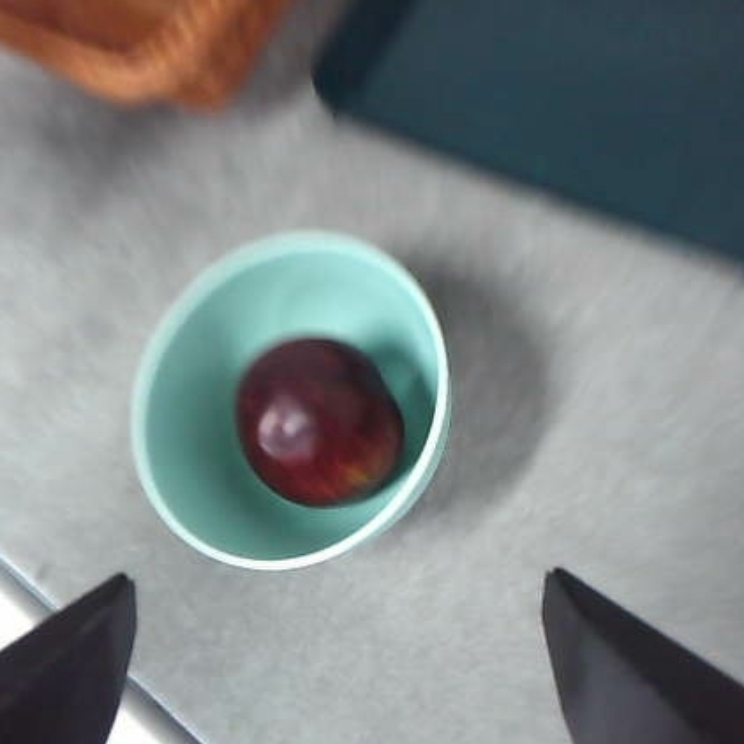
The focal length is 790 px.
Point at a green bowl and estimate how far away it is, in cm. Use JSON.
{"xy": [295, 284], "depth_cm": 32.0}
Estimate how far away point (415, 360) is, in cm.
30.8
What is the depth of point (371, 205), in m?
0.348
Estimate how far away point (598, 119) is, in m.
0.315
